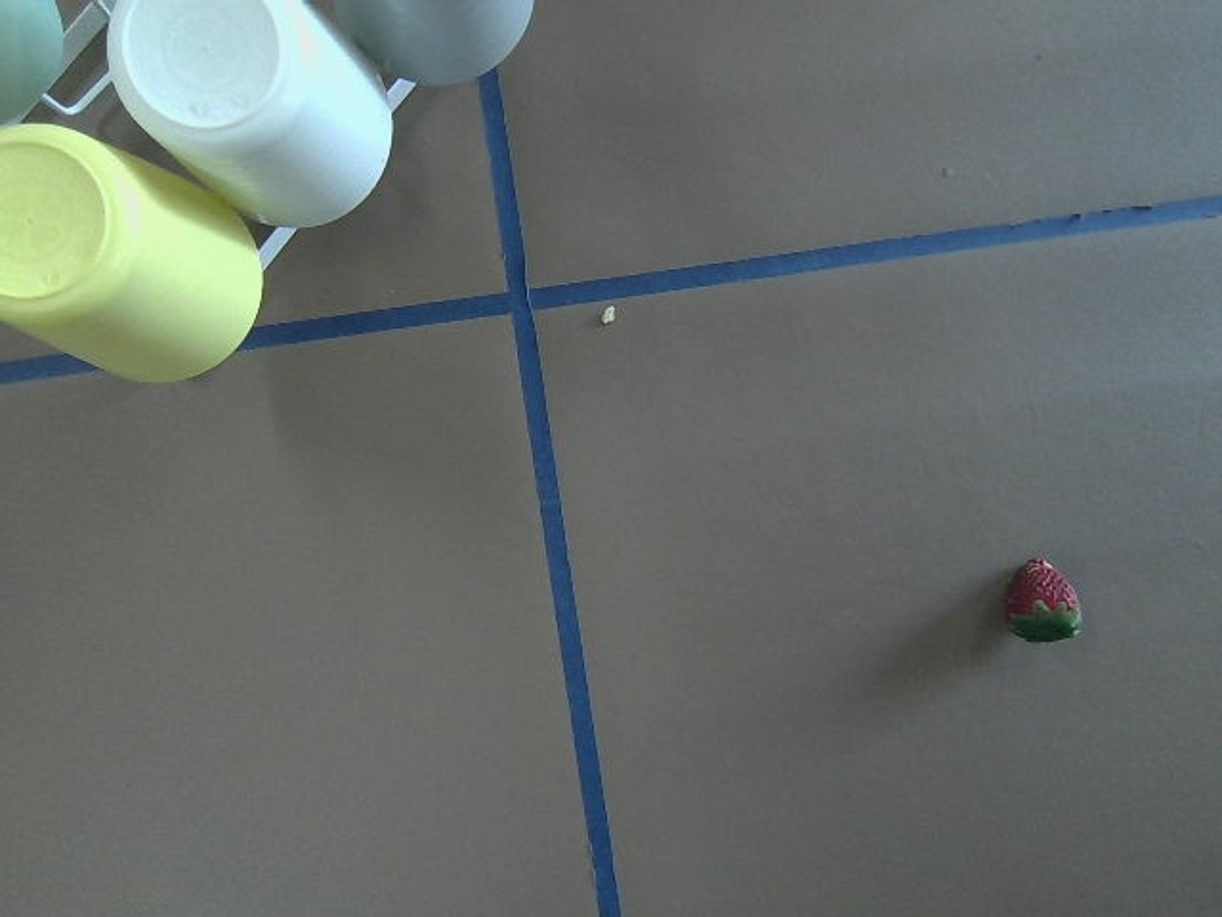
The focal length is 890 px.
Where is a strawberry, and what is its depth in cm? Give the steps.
Position in the image: (1041, 600)
Opposite edges: (1044, 560), (1044, 640)
Span in pixels = 640 − 560 = 80 px
Actual span ≈ 3.6 cm
Depth = focal length × actual span ÷ span in pixels = 890 × 3.6 ÷ 80 = 40.0 cm
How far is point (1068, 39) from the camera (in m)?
0.42
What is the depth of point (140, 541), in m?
0.39
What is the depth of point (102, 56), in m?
0.39
